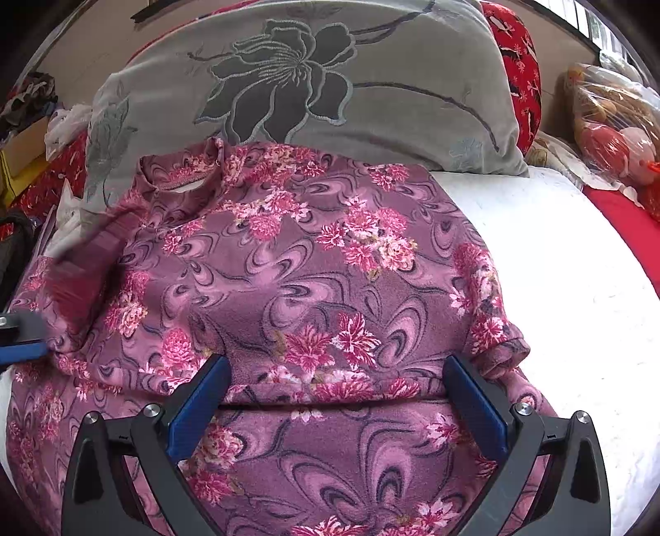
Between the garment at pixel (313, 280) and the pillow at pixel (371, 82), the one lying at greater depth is the pillow.
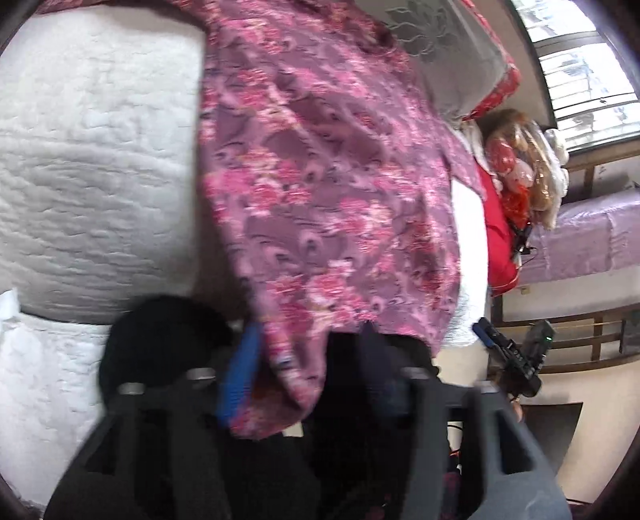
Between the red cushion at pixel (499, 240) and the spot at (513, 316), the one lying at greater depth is the spot at (513, 316).
